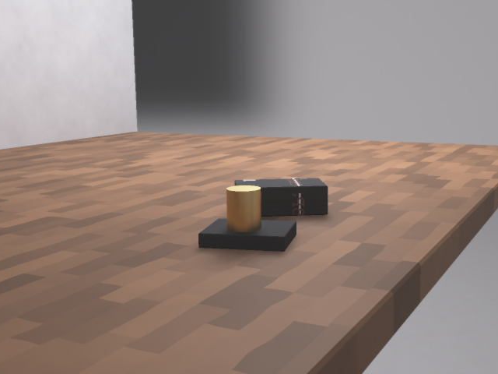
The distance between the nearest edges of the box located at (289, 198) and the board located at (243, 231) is 2.1 in.
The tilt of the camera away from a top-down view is 80 deg.
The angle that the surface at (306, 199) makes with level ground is 90 deg.
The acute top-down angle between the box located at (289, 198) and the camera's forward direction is 87 deg.
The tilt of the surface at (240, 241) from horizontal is 90 deg.
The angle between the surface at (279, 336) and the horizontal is 0 deg.
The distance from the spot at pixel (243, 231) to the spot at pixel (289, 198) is 4.4 in.
